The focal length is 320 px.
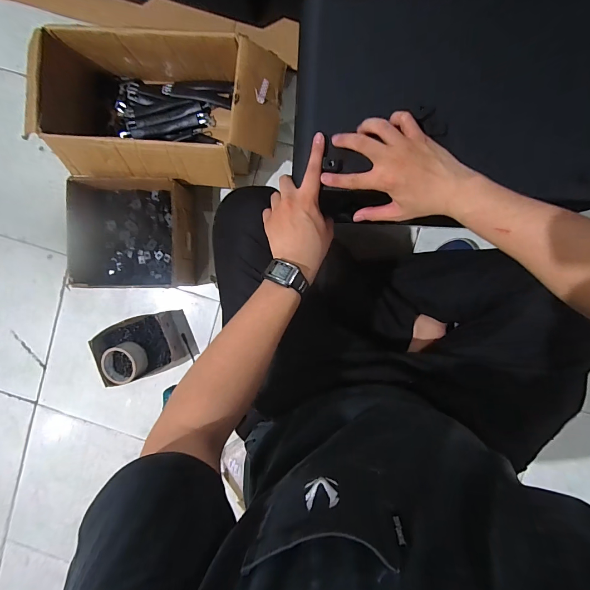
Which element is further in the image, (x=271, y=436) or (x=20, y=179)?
(x=20, y=179)

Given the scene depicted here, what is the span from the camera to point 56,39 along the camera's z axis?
2.071 ft

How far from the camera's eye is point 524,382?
0.492 meters

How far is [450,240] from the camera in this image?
2.248 ft

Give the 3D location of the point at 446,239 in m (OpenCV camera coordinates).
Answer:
(0.325, -0.120, 0.690)

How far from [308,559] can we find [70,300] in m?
0.865

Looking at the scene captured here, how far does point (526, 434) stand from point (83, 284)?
859mm

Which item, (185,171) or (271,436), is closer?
(271,436)

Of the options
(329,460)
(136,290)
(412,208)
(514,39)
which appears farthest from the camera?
(136,290)

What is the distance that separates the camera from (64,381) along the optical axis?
0.834 metres

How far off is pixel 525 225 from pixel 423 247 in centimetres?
41.6

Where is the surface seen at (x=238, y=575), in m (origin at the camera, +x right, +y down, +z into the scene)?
(-0.033, 0.164, 0.188)

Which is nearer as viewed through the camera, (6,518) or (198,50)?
(198,50)

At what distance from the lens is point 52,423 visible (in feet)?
2.778

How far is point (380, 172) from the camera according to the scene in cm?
39.2

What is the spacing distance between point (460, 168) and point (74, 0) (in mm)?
1012

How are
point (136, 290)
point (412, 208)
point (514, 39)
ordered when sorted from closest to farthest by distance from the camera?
point (412, 208) < point (514, 39) < point (136, 290)

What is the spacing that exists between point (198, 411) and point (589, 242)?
1.271 ft

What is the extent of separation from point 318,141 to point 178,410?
36.2 cm

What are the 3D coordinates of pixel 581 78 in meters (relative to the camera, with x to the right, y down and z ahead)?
(0.392, -0.297, 0.439)

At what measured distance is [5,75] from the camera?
2.498 feet

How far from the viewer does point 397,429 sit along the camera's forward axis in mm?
340

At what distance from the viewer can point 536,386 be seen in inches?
19.40
